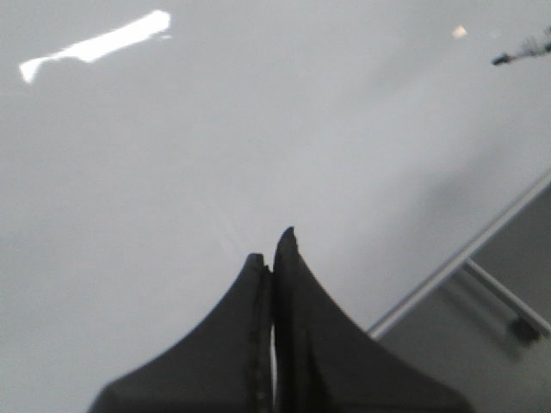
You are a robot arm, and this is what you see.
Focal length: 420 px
Prompt: How far is point x=316, y=113 from me, looking through this camera?
Response: The range from the camera to point x=316, y=113 is 349 mm.

Prompt: What's the distance between point x=285, y=64 and point x=135, y=356?
Response: Straight-line distance, point x=285, y=64 to point x=135, y=356: 243 mm.

Prompt: Quick one: depth of point x=375, y=365?
Response: In this image, the depth of point x=375, y=365 is roughly 68 mm.

Prompt: Determine whether point x=144, y=268 is located at a distance greater than 100 mm from the camera.
Response: Yes.

Prompt: In terms of depth, which comes first from the camera: point x=135, y=356 or point x=40, y=137?
Response: Between point x=135, y=356 and point x=40, y=137, the one that comes first in depth is point x=40, y=137.

Prompt: Work out how far point x=375, y=365 is from point x=144, y=268.
Response: The actual distance between point x=375, y=365 and point x=144, y=268 is close to 257 mm.

